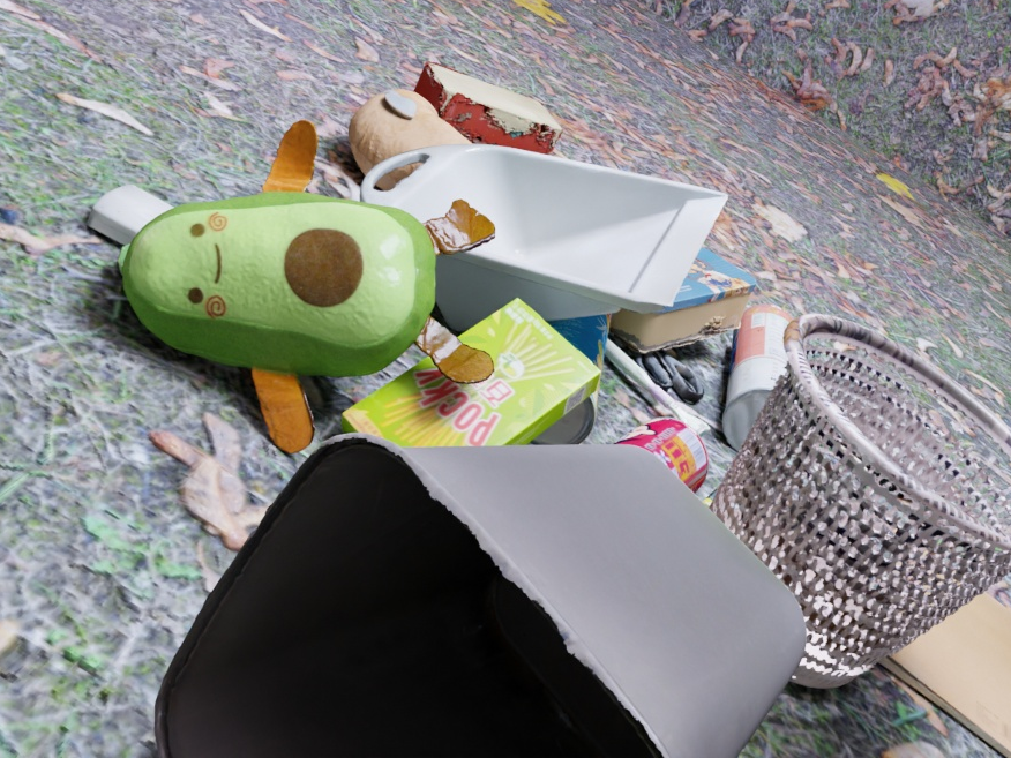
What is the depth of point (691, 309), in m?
1.002
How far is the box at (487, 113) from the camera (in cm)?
122.7
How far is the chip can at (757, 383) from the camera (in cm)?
103.4
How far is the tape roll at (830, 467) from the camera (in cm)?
101.6
